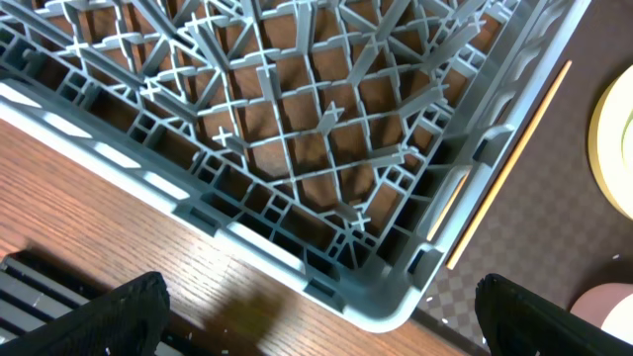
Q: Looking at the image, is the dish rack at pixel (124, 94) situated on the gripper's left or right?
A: Left
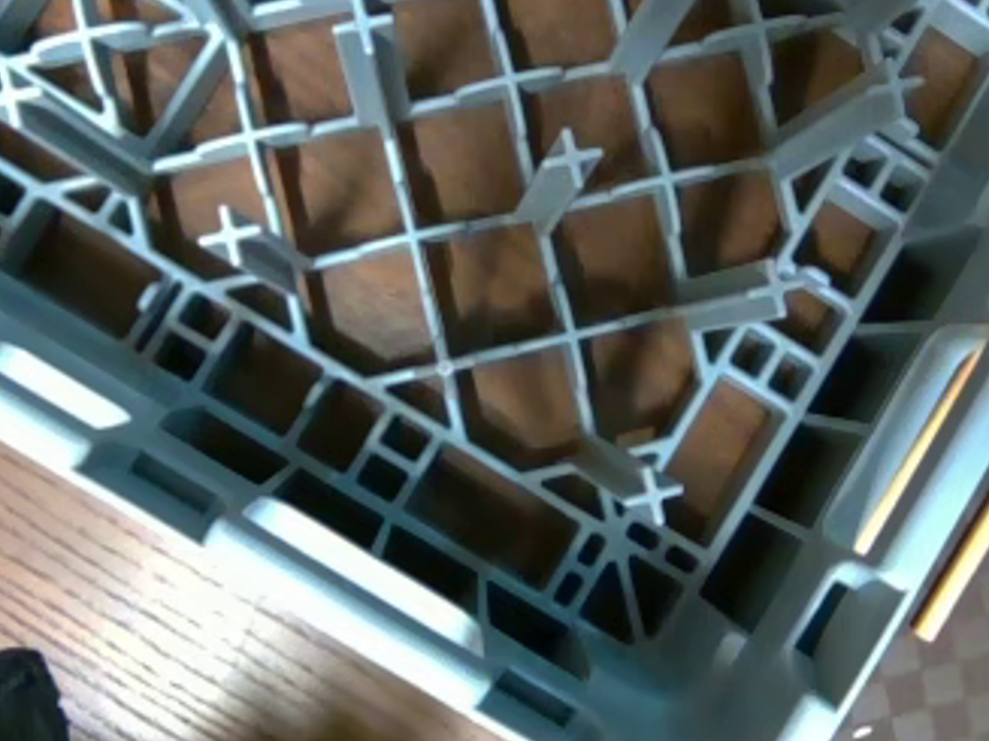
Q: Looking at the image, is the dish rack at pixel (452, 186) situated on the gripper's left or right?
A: Left
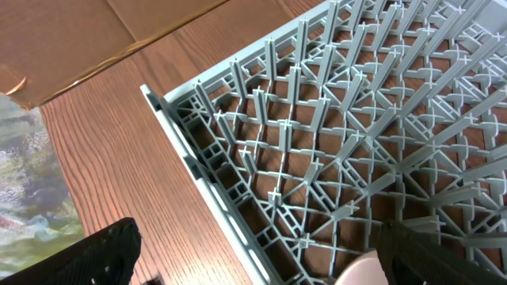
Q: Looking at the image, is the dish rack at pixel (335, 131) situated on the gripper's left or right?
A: Right
